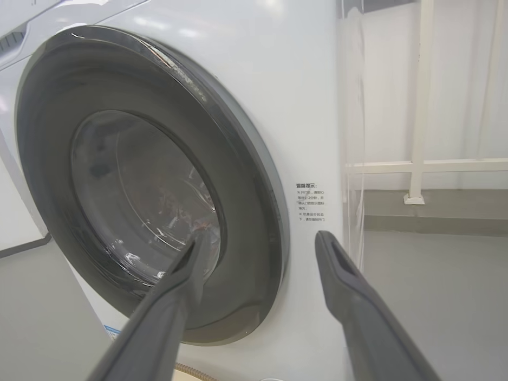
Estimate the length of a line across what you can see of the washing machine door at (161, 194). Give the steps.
True size ≈ 44.3 cm
Edges: (56, 35), (252, 331)
Size in pixels = √((252 - 56)² + (331 - 35)²) = 355 px
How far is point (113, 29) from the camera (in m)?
0.276
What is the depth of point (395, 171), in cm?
95.8
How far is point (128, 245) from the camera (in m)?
0.495
